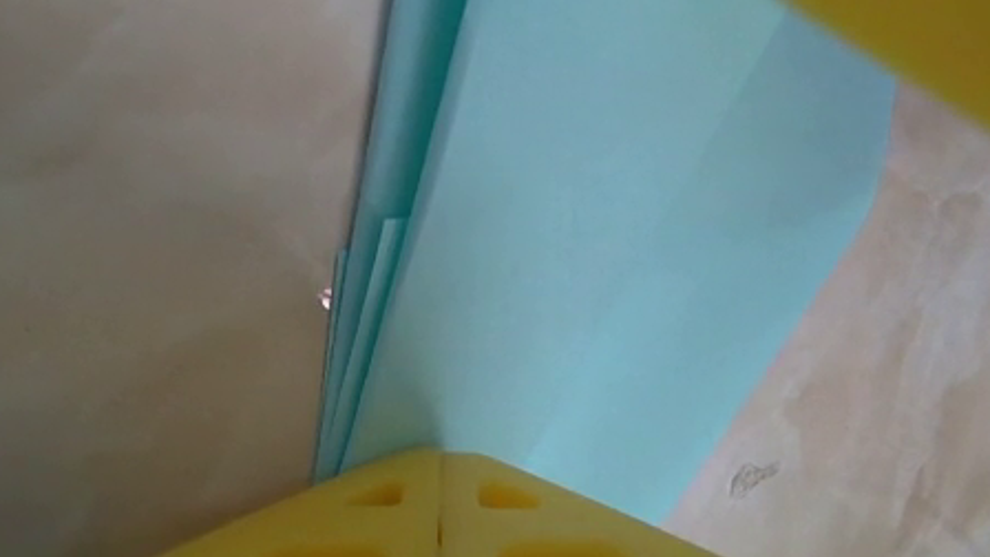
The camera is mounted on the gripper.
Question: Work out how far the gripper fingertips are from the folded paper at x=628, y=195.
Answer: 0.039m.

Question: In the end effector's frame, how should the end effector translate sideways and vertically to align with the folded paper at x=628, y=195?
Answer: Right by 0.021m and up by 0.027m.

